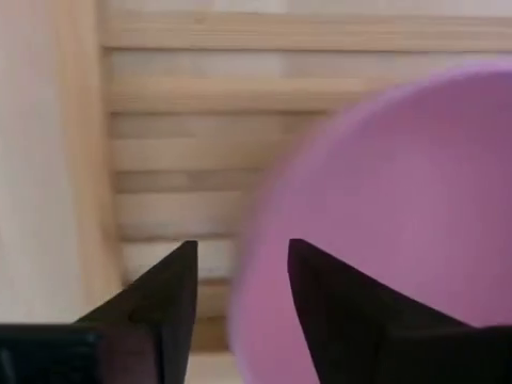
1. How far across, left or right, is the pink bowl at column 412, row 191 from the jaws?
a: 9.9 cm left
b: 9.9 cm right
b
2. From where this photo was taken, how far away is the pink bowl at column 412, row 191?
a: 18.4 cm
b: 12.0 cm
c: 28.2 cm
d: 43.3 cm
a
